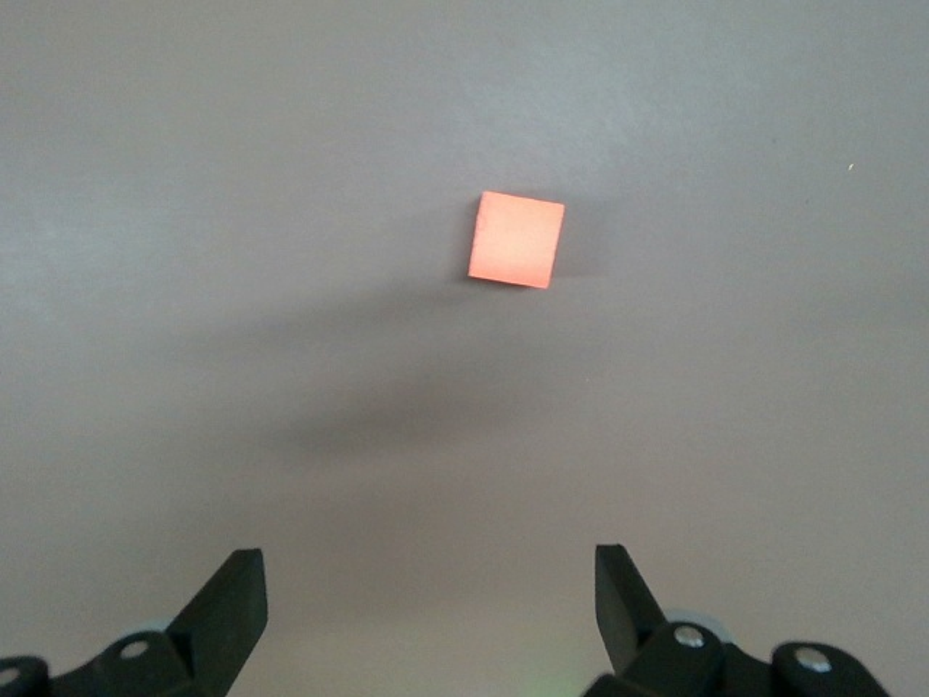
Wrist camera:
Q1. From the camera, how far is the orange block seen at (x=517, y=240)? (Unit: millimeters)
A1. 421 millimeters

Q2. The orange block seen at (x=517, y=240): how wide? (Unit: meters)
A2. 0.065 meters

